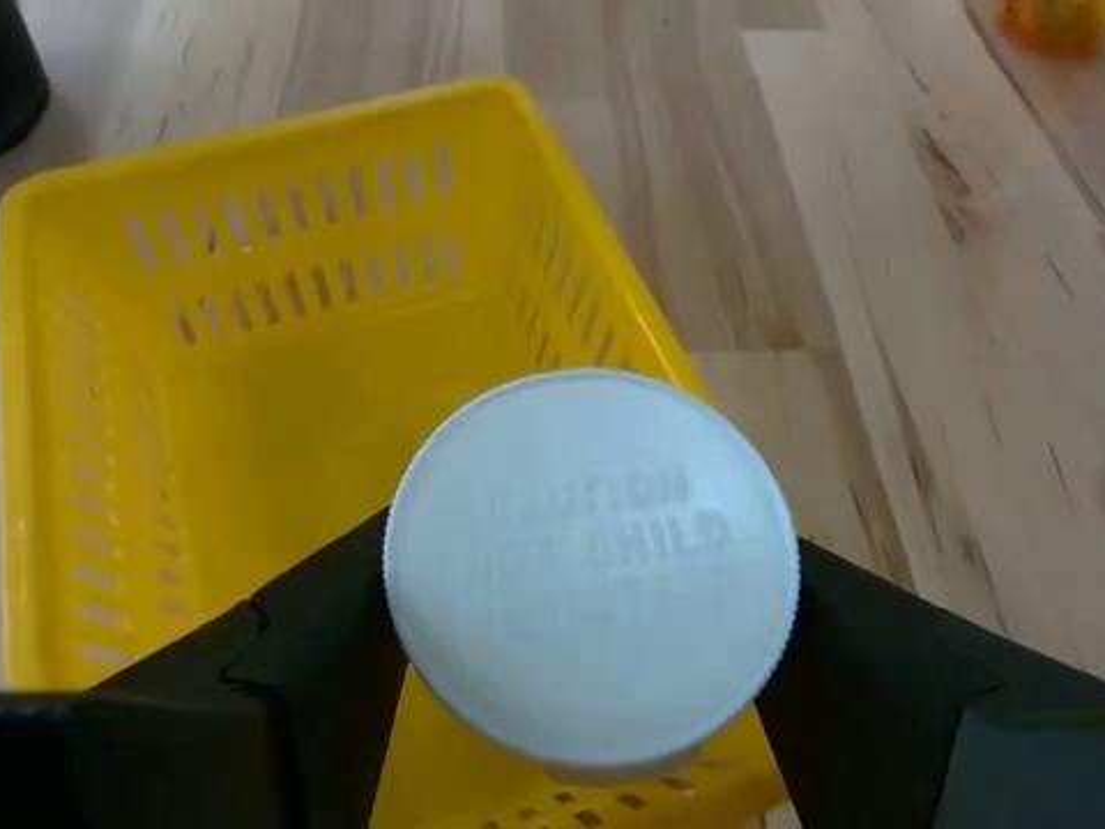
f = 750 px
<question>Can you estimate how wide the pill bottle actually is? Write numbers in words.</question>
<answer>Forty-four millimetres</answer>
